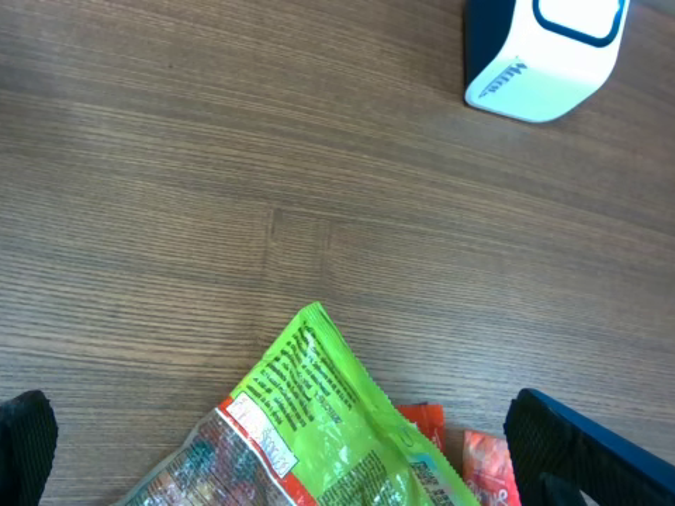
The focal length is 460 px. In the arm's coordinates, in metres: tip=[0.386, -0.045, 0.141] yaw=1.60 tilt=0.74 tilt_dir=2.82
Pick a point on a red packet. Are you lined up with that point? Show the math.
Red packet: pixel (487, 465)
Spot straight below the gripper: (193, 383)
Error right in the image ≈ 0.161 m
Error up in the image ≈ -0.045 m
Image right, in the arm's axes = (cos(yaw), sin(yaw)) = (cos(1.60), sin(1.60)) = (-0.029, 1.000)
Image up, in the arm's axes = (-sin(yaw), cos(yaw)) = (-1.000, -0.029)
Move = error right · image right + error up · image up = 0.161 · (-0.029, 1.000) + (-0.045) · (-1.000, -0.029) = (0.040, 0.162) m
New position = tip + move = (0.386, -0.045) + (0.040, 0.162) = (0.426, 0.117) m
Length of the move = √(0.040² + 0.162²) = 0.167 m
Lined up (within 0.02 m)? 0.167 ≥ 0.02, so no
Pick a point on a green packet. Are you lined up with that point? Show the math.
Green packet: pixel (305, 442)
Spot straight below the gripper: (193, 383)
Error right in the image ≈ 0.053 m
Error up in the image ≈ -0.027 m
Image right, in the arm's axes = (cos(yaw), sin(yaw)) = (cos(1.60), sin(1.60)) = (-0.029, 1.000)
Image up, in the arm's axes = (-sin(yaw), cos(yaw)) = (-1.000, -0.029)
Move = error right · image right + error up · image up = 0.053 · (-0.029, 1.000) + (-0.027) · (-1.000, -0.029) = (0.025, 0.054) m
New position = tip + move = (0.386, -0.045) + (0.025, 0.054) = (0.411, 0.009) m
Length of the move = √(0.025² + 0.054²) = 0.060 m
Lined up (within 0.02 m)? 0.060 ≥ 0.02, so no
